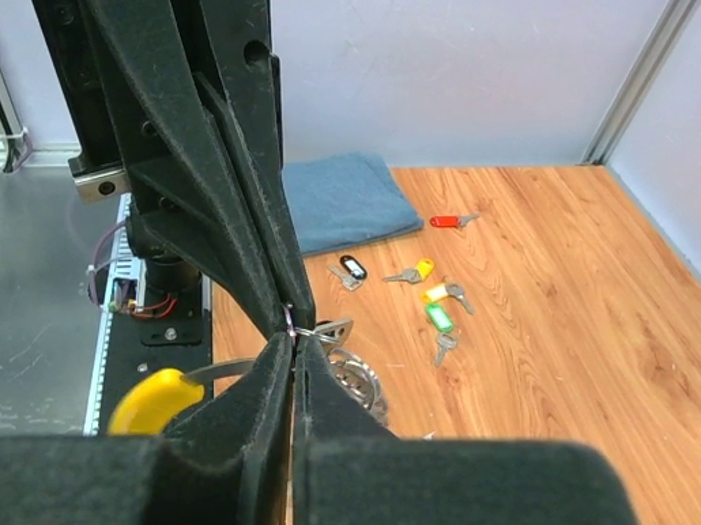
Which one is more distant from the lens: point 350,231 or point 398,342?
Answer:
point 350,231
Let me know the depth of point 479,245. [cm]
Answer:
80.1 centimetres
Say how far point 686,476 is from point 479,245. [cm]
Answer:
37.8 centimetres
